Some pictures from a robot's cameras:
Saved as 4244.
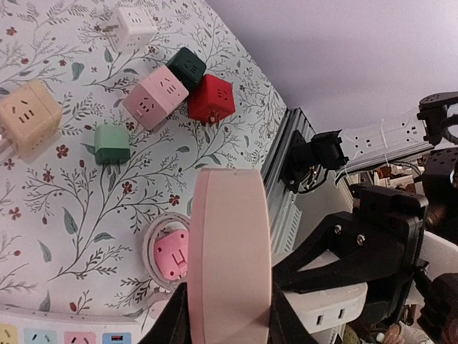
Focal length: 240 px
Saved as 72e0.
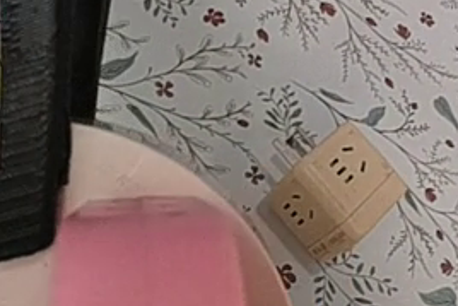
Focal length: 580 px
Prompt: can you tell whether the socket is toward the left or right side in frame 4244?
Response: left

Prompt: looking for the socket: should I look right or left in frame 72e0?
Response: right

